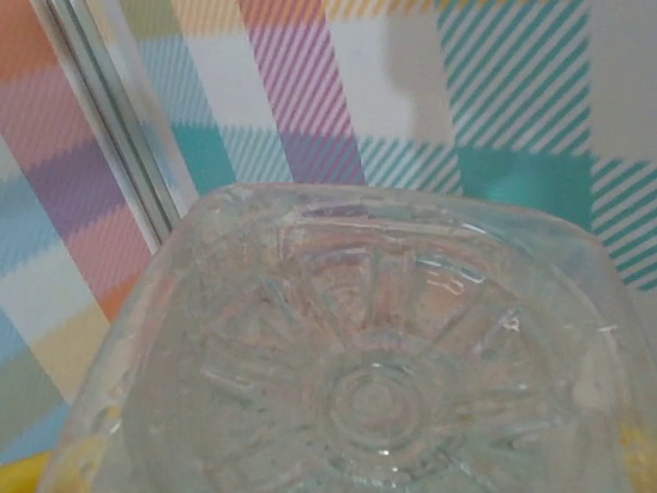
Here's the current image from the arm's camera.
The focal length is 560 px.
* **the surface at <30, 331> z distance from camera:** 624mm.
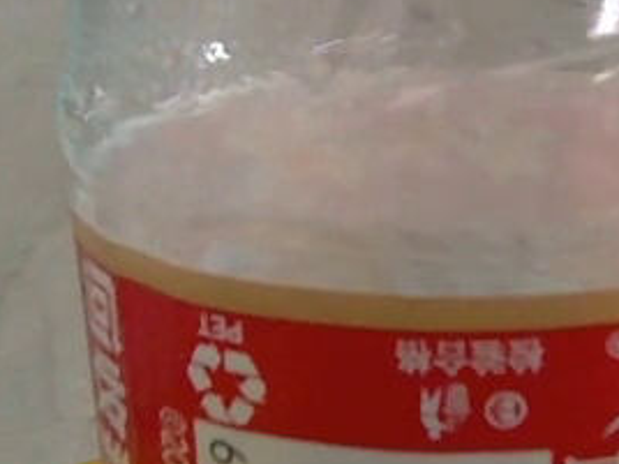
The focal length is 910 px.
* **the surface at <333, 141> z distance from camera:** 57mm.
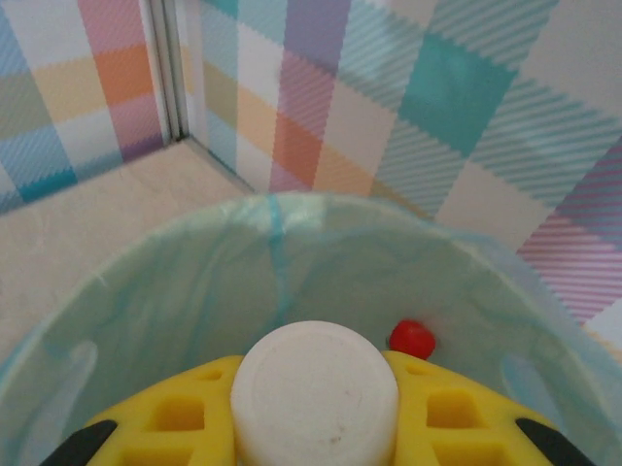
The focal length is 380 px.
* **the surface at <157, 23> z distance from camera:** 595mm.
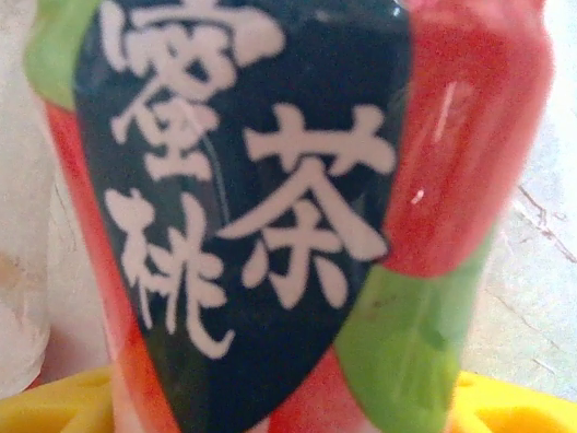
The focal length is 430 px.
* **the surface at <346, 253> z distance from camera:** 53mm.
